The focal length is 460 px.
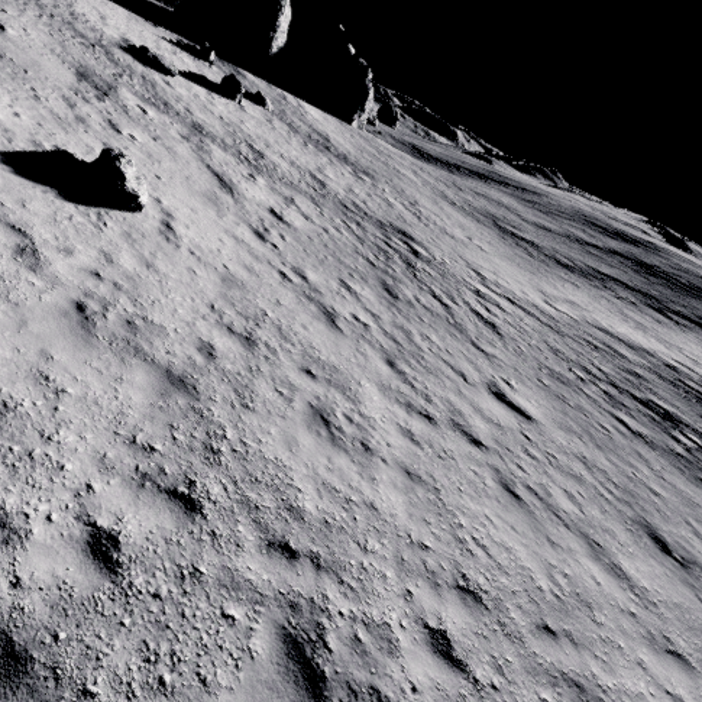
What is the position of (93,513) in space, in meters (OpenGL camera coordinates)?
(-2.74, -1.74, -4.80)

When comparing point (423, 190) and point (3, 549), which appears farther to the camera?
point (423, 190)

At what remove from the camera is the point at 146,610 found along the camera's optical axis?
14.0 feet

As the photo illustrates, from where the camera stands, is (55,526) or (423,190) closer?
(55,526)

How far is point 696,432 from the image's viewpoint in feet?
57.6

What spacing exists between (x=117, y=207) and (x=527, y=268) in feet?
91.1

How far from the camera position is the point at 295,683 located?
4352 millimetres

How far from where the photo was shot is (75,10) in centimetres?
2413

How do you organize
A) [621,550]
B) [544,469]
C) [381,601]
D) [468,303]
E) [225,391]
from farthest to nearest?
[468,303], [544,469], [621,550], [225,391], [381,601]

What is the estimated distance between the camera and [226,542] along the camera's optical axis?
17.3ft

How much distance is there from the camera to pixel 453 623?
5.85m

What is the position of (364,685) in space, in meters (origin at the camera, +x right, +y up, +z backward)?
(0.14, -3.57, -4.65)

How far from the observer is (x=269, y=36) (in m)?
40.4

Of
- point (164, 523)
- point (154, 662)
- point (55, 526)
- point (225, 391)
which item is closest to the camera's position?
point (154, 662)

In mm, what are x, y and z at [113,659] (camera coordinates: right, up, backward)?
(-2070, -2693, -3826)

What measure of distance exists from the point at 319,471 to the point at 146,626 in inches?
129

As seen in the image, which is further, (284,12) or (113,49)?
(284,12)

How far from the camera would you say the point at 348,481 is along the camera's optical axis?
23.4 ft

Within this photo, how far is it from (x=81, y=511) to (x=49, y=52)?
18.7m

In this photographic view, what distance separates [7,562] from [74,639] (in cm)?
95

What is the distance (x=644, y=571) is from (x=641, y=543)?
95 cm

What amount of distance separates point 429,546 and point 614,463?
8192 millimetres

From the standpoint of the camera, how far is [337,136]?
41266 millimetres
